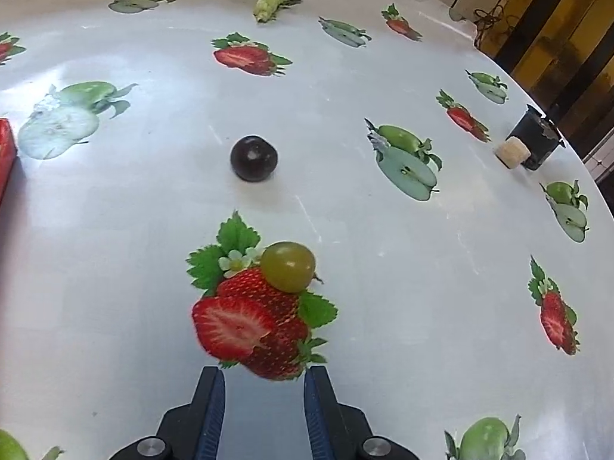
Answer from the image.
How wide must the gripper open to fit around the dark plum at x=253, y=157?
28mm.
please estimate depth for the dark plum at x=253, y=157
209mm.
